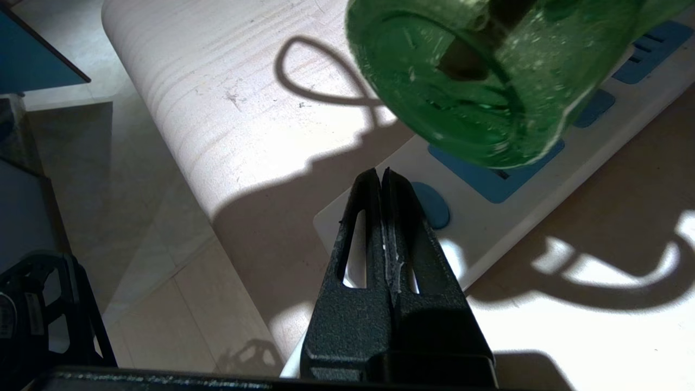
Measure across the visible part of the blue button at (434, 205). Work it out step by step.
Physical size ≈ 1.8 cm
Edge pixels: (424, 183), (444, 226)
Size in the image = √((444 - 424)² + (226 - 183)²) = 47 px
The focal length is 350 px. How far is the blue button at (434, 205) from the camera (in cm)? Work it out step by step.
Depth = focal length · physical size / size in the image = 350 · 1.8 / 47 = 13.4 cm
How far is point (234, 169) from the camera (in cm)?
20.2
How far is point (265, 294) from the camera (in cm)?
17.1
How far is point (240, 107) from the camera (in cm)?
21.8
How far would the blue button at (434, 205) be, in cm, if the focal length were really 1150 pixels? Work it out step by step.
Depth = focal length · physical size / size in the image = 1150 · 1.8 / 47 = 44.0 cm
